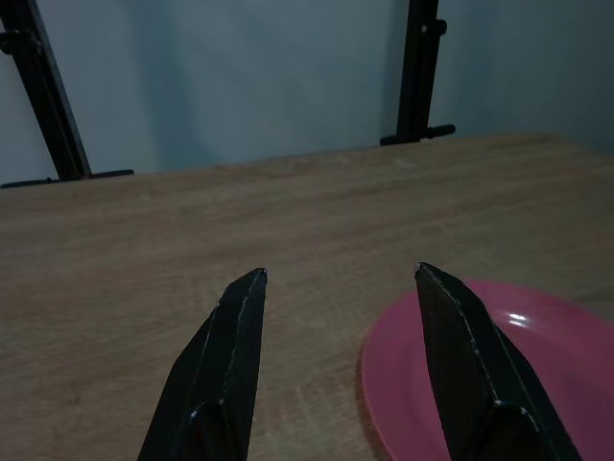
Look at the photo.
(1) The point at 158,294 is how far from the camera? Report lengths in inches. Number only.
Solution: 13.4
(2) Which of the point at 116,324 and the point at 525,412 is the camera farther from?
Solution: point at 116,324
(3) Kindly provide the distance between the point at 516,307 and the point at 525,412. Report lengths in inches. Number only.
Solution: 11.4
(4) Find the distance between the point at 273,429 and the point at 578,234. Report lengths in inches. Number only.
Solution: 15.3
(5) Say the depth of the point at 273,429. Report lengths in inches. Number only.
Solution: 9.4
(6) Find the distance between the point at 516,307 and the camera. Report lengths in inches. Number only.
Solution: 12.5
(7) The point at 19,304 closer than 8 inches to the lens? Answer yes or no.
Solution: no
